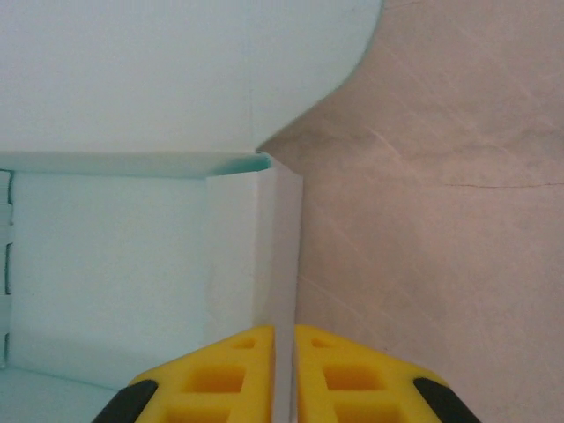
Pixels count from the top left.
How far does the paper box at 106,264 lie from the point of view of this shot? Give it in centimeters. 15.7 cm
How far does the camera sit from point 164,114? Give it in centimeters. 10.9 cm
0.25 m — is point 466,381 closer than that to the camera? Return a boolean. true
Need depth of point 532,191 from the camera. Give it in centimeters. 11.4 cm
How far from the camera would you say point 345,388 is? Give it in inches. 2.9 in
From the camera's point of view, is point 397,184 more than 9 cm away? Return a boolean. true
